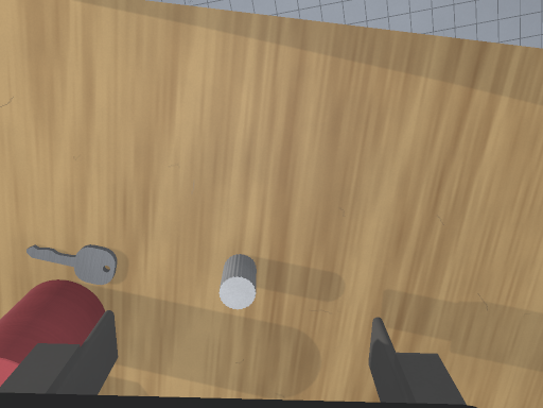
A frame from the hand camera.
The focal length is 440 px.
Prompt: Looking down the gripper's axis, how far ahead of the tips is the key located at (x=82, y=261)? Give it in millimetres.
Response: 65 mm

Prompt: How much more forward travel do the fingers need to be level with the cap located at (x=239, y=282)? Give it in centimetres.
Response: 4.4 cm

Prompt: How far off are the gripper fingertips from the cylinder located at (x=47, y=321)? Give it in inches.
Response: 4.0 in

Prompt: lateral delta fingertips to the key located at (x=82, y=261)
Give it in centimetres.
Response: left 9.2 cm

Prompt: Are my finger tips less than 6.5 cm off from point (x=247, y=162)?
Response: no

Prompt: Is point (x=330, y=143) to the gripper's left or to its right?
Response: right

